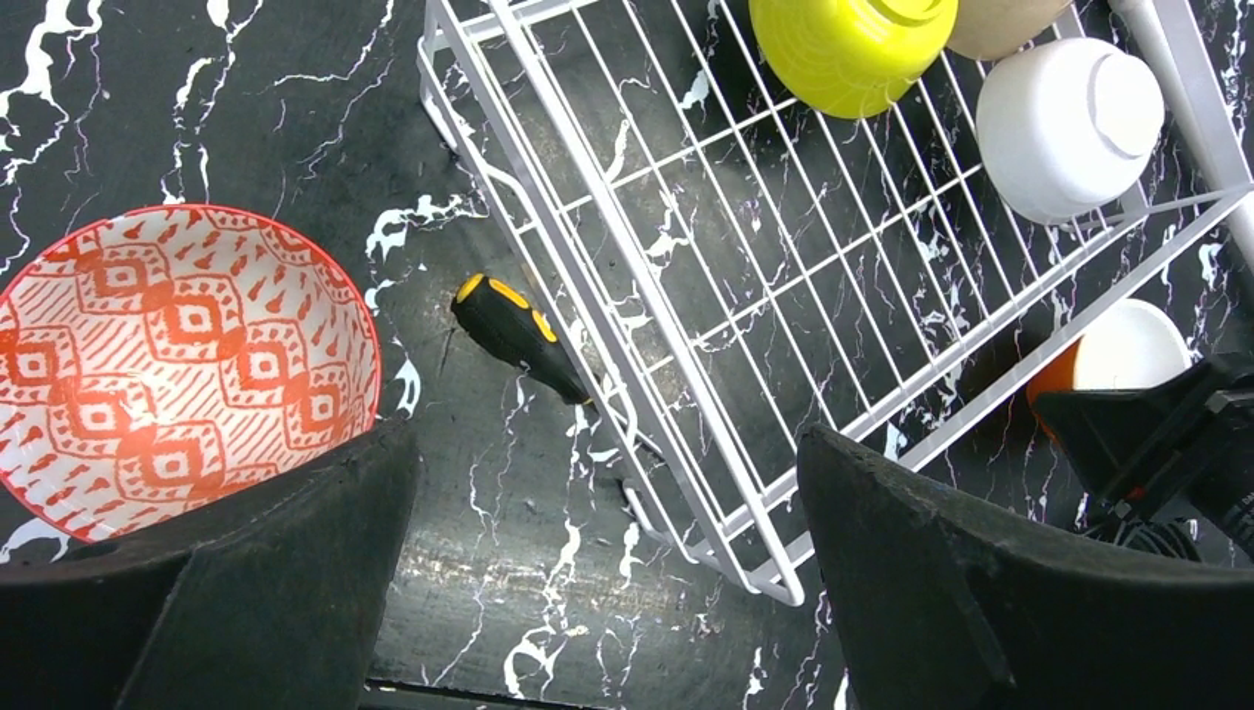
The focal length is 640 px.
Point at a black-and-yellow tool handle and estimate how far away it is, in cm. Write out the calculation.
Location: (507, 326)
Endpoints: (460, 287), (588, 393)
Size in the image = √((588 − 460)² + (393 − 287)²) = 166 px
Real size ≈ 8.1 cm
Depth = focal length × real size / size in the image = 640 × 8.1 / 166 = 31.2 cm
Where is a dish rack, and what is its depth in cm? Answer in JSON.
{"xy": [781, 258], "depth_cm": 38.5}
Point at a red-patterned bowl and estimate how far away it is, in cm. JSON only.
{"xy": [190, 343], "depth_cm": 24.8}
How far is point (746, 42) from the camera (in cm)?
38.3
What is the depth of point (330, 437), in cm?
25.0
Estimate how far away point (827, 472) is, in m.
0.130
